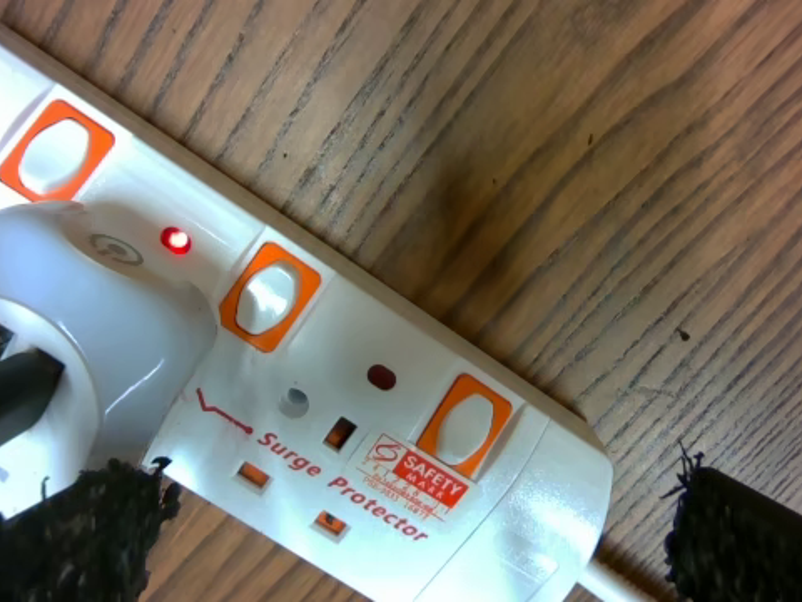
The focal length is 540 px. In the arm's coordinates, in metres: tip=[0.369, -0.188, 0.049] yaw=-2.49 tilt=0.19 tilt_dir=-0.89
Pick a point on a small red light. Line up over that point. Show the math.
Small red light: at (176, 236)
Going straight down, the gripper lands at: (421, 415)
Error right in the image ≈ -0.054 m
Error up in the image ≈ 0.041 m
Image right, in the arm's axes = (cos(yaw), sin(yaw)) = (cos(-2.49), sin(-2.49)) = (-0.795, -0.606)
Image up, in the arm's axes = (-sin(yaw), cos(yaw)) = (0.606, -0.795)
Move = error right · image right + error up · image up = -0.054 · (-0.795, -0.606) + 0.041 · (0.606, -0.795) = (0.068, 0.000) m
Goal = tip + move = (0.369, -0.188) + (0.068, 0.000) = (0.437, -0.188) m
Length of the move = √(0.068² + 0.000²) = 0.068 m
Lined up already (within 0.02 m)? 0.068 ≥ 0.02, so no
